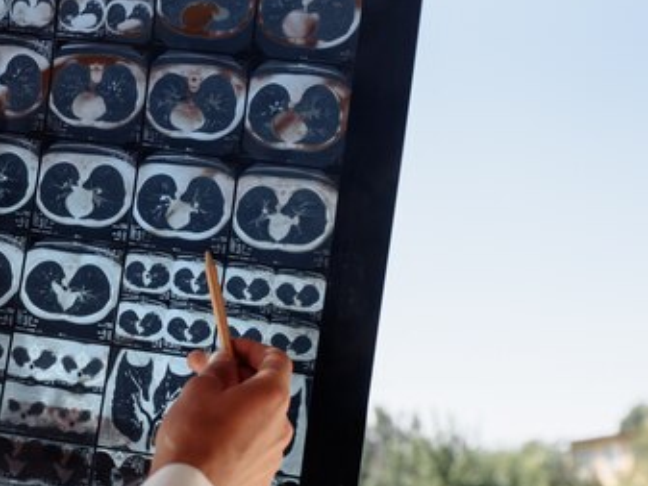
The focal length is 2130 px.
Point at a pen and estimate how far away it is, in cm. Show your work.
Position in the image: (218, 304)
Edges: (208, 250), (231, 360)
Span in pixels = √((231 − 208)² + (360 − 250)²) = 112 px
Real span ≈ 7.4 cm
Distance from the camera = focal length × real span ÷ span in pixels = 2130 × 7.4 ÷ 112 = 140.7 cm
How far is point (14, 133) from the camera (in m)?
1.558
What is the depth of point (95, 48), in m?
1.554
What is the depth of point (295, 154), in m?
1.502
